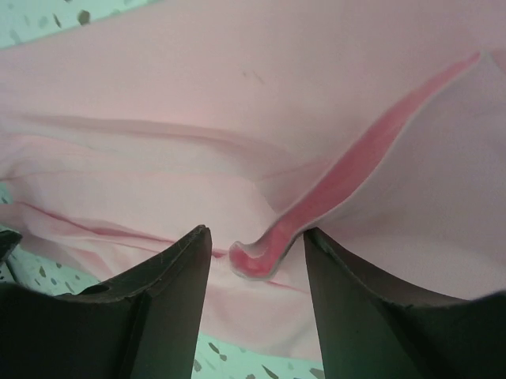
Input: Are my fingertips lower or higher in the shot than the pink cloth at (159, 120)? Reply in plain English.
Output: In the shot, the fingertips appear lower than the pink cloth at (159, 120).
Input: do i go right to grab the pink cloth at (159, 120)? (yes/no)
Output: no
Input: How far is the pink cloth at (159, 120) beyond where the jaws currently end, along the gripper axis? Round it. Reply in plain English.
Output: The remaining forward travel before the fingers are even with the pink cloth at (159, 120) is 0.10 metres.
